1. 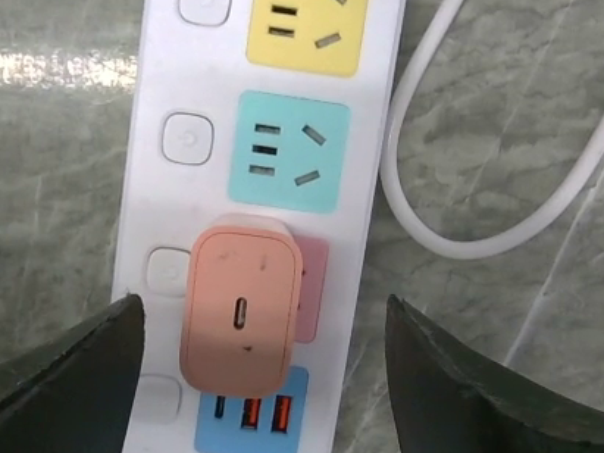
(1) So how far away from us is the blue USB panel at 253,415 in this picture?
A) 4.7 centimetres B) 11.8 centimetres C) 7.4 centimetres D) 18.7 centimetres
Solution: D
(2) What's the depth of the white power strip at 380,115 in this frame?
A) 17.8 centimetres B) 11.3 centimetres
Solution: A
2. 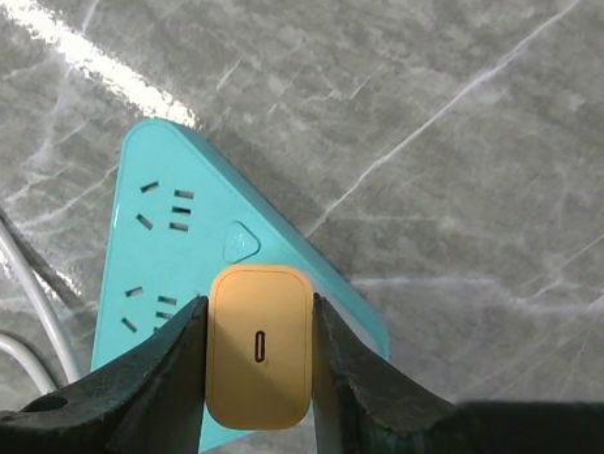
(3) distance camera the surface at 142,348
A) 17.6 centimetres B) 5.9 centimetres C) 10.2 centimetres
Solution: C
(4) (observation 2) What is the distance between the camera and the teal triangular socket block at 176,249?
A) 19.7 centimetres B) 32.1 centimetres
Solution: A
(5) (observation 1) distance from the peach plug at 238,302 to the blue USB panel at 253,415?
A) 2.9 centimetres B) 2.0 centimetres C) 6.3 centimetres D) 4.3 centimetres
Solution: C
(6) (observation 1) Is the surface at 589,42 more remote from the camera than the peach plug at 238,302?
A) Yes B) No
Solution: A
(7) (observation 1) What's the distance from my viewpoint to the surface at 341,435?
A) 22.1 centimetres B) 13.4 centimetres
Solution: A
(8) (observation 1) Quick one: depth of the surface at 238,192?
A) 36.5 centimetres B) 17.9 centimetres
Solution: B
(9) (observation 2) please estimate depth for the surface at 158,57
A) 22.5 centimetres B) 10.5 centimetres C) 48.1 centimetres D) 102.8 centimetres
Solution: A
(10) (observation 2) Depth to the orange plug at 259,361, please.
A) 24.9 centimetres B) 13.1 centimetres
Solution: B
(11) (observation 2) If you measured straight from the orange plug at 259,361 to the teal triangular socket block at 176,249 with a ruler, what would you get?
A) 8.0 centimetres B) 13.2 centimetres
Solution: A
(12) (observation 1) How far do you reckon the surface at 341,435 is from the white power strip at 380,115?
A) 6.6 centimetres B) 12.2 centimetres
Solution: B
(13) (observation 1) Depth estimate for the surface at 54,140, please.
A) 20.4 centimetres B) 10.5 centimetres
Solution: A
